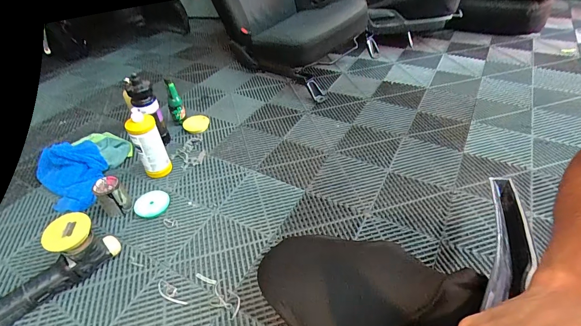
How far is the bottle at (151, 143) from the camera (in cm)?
99.0
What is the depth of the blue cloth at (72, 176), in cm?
103.5
